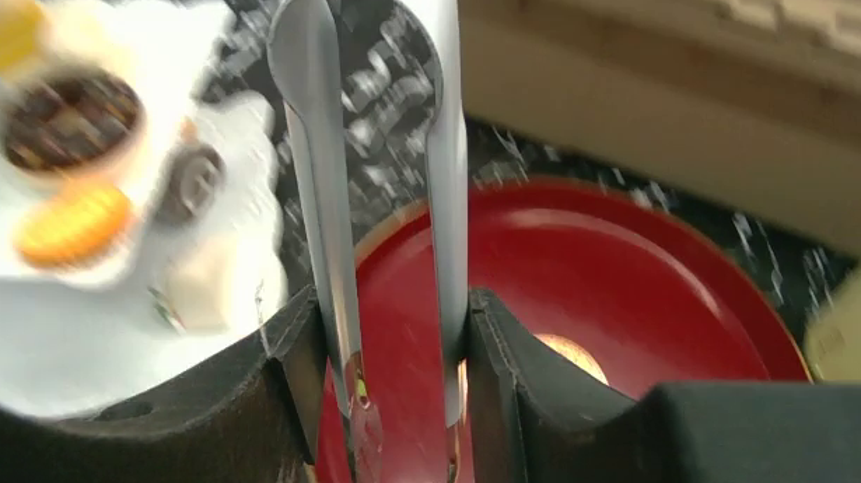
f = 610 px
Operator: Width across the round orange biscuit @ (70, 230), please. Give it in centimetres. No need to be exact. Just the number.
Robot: 5
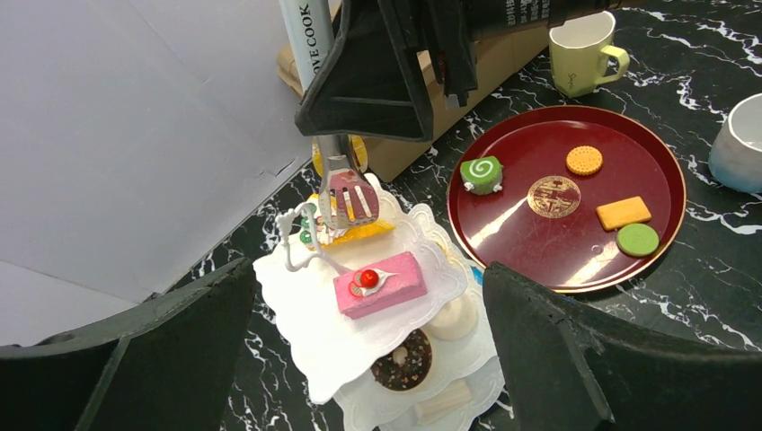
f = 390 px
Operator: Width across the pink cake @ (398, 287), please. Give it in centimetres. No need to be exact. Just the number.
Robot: 3
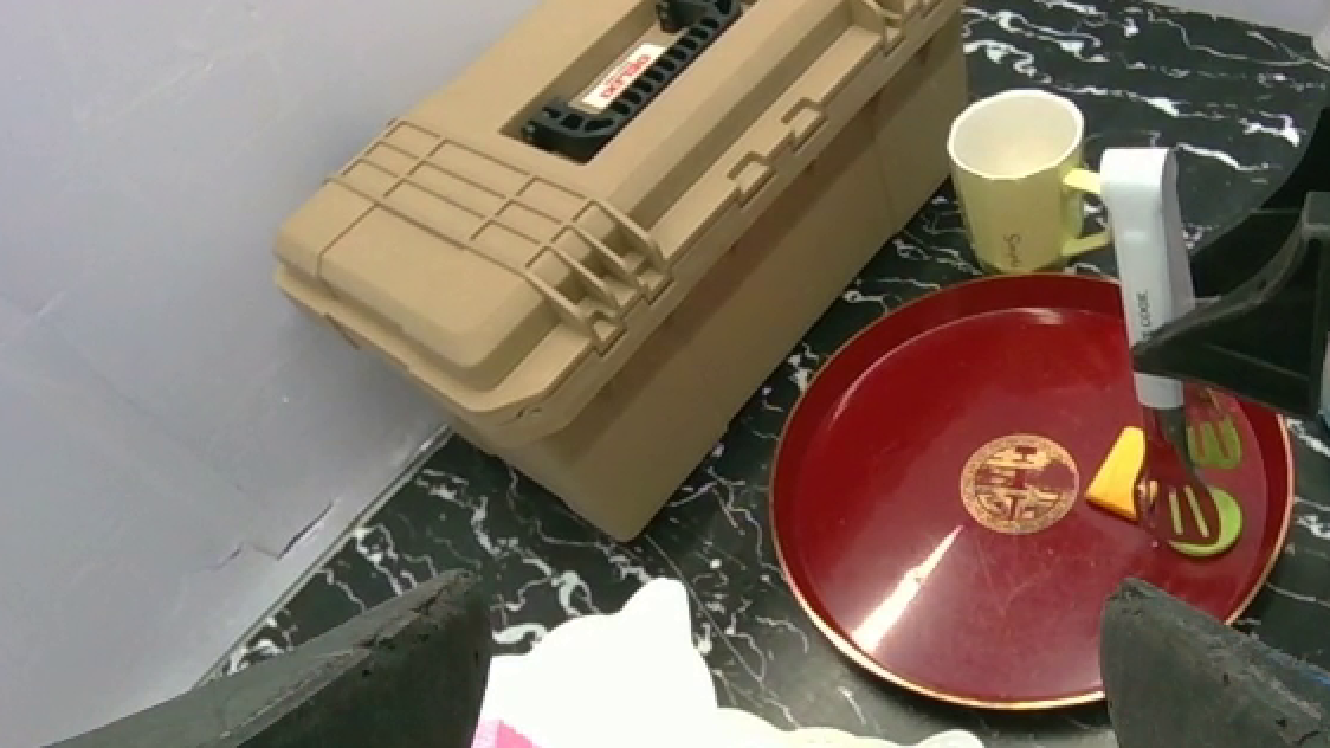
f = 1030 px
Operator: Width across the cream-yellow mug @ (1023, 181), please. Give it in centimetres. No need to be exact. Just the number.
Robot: 8
